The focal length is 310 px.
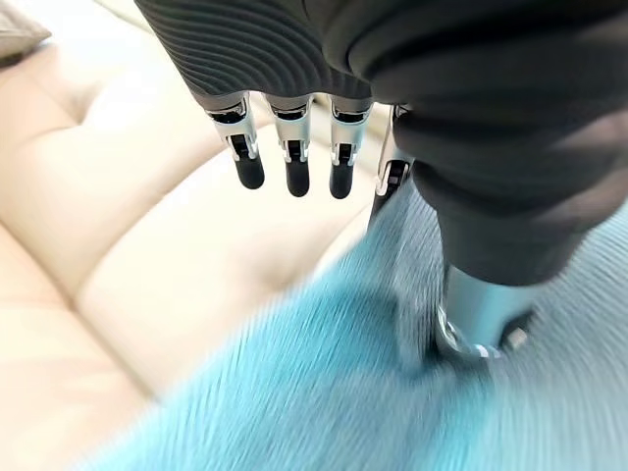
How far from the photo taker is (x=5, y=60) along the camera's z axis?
42.5 centimetres

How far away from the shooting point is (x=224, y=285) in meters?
0.326

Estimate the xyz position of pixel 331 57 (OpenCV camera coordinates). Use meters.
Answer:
(0.002, -0.041, 0.064)

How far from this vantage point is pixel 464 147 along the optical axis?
0.179 feet

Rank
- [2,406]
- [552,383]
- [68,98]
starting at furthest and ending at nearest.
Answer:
[68,98] > [2,406] > [552,383]

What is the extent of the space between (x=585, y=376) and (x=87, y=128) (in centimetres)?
52.5

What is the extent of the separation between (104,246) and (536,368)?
39.7cm

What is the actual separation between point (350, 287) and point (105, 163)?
39.2 cm

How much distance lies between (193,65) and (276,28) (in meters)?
0.030

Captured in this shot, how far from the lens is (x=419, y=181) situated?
0.071 metres

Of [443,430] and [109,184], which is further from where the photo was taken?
[109,184]

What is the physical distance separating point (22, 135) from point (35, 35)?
16.1 centimetres

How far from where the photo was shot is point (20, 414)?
235mm

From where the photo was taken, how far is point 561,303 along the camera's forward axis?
0.324 feet

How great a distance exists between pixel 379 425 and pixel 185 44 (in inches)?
5.30

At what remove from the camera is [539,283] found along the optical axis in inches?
2.87

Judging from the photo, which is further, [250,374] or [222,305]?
[222,305]

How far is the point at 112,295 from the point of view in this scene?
32.2 centimetres

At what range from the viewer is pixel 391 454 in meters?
0.113

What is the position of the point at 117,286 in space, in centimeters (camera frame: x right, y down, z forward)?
(-21.3, 3.4, 32.6)

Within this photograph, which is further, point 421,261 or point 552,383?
point 421,261

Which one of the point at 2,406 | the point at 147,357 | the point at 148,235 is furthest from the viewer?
the point at 148,235

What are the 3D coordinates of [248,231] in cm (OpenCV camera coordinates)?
(-8.2, -2.6, 35.3)
